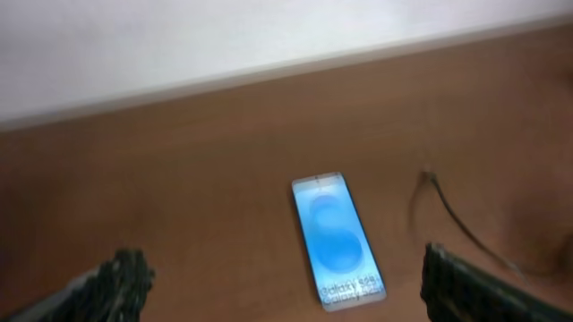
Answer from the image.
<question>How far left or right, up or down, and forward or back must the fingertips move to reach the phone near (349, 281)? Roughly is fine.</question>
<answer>7 cm to the right, then 20 cm down, then 17 cm forward</answer>
